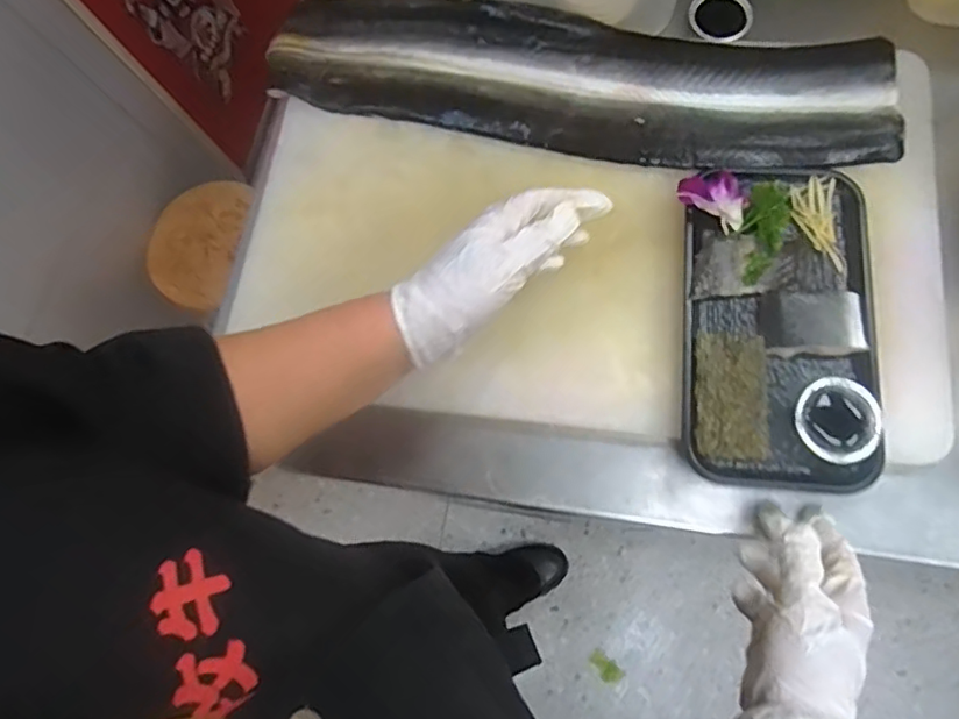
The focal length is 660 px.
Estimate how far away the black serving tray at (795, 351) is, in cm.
47.2
